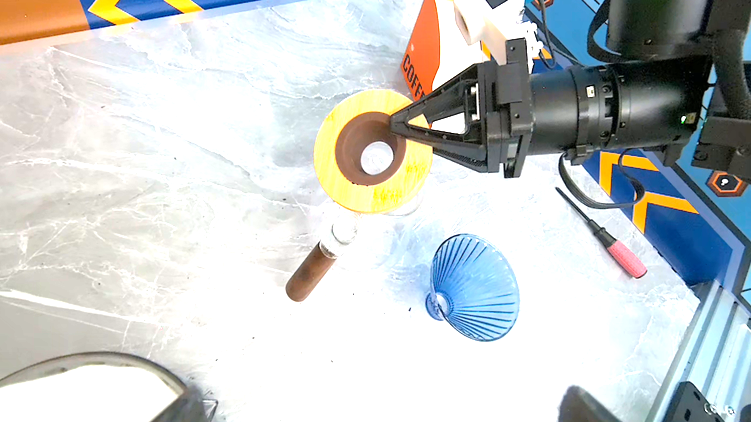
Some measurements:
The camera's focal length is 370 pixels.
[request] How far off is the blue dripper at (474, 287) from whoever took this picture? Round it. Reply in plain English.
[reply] From where the picture was taken, the blue dripper at (474, 287) is about 15 inches away.
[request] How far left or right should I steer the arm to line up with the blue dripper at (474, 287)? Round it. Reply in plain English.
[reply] Measured left/right from the fingertips, the blue dripper at (474, 287) sits 4 inches to the right.
